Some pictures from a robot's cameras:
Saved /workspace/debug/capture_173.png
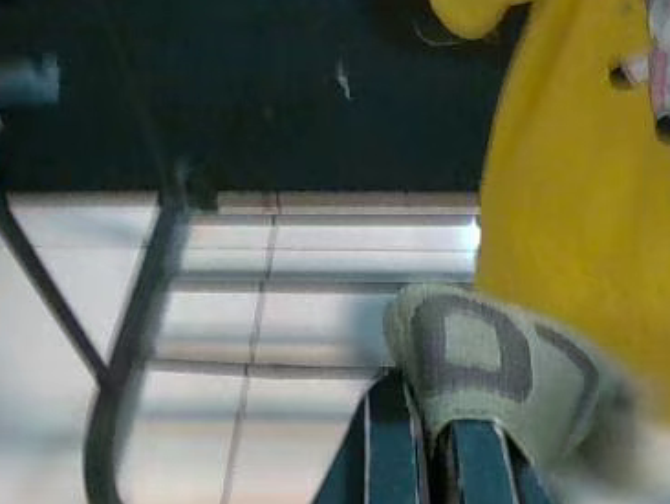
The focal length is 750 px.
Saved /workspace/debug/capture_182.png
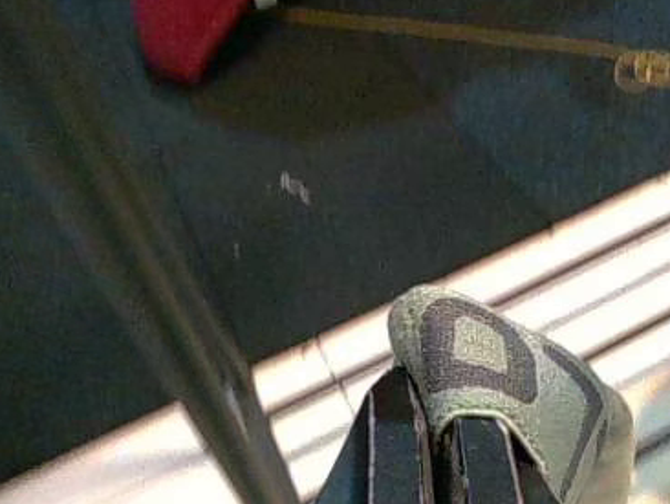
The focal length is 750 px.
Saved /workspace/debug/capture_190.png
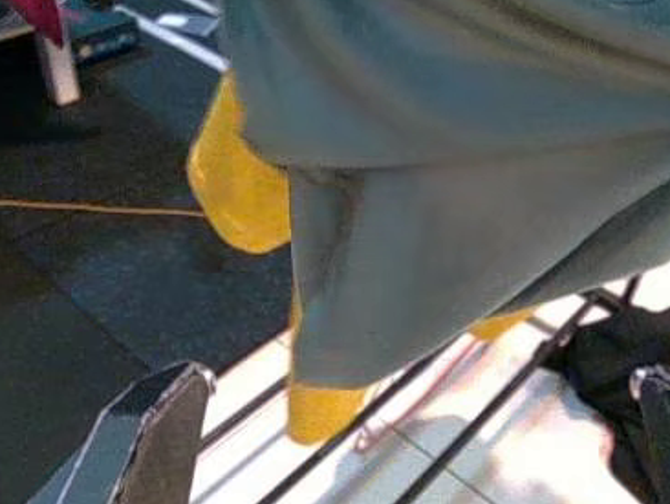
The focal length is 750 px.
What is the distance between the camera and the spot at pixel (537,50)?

approx. 26.6cm

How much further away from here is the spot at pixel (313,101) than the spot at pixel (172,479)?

approx. 22.5cm

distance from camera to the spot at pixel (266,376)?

approx. 108.2cm

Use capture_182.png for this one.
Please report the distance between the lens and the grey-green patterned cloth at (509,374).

approx. 10.0cm

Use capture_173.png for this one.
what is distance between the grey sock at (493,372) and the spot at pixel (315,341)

approx. 88.5cm

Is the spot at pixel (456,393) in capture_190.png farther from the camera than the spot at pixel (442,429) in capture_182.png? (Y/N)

Y

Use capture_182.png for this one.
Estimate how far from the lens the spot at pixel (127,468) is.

approx. 90.7cm

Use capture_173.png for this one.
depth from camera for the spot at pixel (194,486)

approx. 87.0cm

